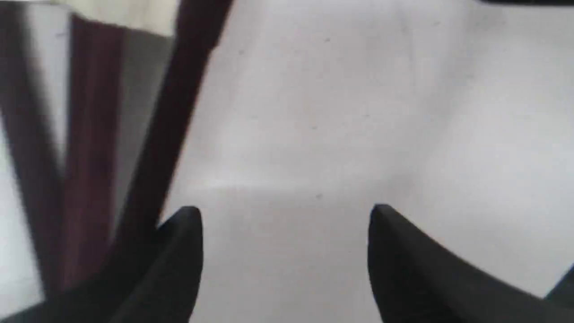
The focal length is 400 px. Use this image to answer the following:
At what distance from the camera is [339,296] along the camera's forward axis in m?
0.200

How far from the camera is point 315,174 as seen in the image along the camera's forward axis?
0.168 metres

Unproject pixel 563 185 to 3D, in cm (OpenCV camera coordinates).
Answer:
(17.8, 3.0, 25.8)

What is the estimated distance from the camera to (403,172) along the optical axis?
0.625ft

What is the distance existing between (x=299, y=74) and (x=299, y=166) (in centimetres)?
3.8

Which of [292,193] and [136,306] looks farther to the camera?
[292,193]

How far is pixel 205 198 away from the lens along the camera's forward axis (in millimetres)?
150

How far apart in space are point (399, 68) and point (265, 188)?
0.075 metres

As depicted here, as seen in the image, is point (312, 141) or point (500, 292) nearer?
point (500, 292)

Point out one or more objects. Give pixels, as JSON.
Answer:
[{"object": "ribs", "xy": [91, 134]}]

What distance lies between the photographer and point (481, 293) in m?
0.071

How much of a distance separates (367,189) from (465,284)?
110mm

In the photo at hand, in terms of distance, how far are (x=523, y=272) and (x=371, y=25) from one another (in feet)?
0.726

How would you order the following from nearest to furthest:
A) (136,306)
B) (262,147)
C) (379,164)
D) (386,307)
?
1. (136,306)
2. (386,307)
3. (262,147)
4. (379,164)

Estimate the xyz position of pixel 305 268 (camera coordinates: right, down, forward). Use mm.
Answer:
(11, 60, 184)

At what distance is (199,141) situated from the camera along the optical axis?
0.463 ft

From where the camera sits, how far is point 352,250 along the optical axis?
0.635 feet

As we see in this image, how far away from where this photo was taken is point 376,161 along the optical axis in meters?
0.181
